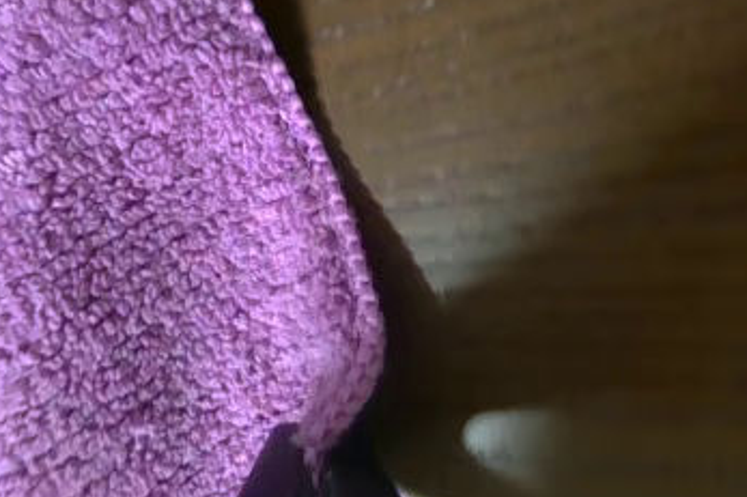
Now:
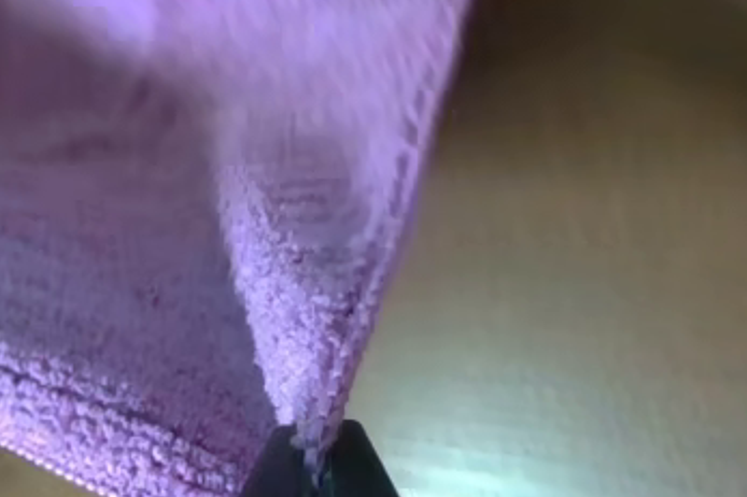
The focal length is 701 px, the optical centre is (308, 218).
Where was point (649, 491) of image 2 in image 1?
out of view
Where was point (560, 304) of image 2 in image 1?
out of view
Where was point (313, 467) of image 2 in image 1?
on the gripper
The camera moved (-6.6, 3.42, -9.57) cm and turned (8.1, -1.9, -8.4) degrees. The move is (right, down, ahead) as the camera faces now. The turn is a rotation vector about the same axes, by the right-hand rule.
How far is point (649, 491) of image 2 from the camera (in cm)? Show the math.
Match in image 1: out of view, so can't triangulate
Depth ≈ 17.6 cm
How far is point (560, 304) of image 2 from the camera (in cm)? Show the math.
Match in image 1: out of view, so can't triangulate
Depth ≈ 18.9 cm
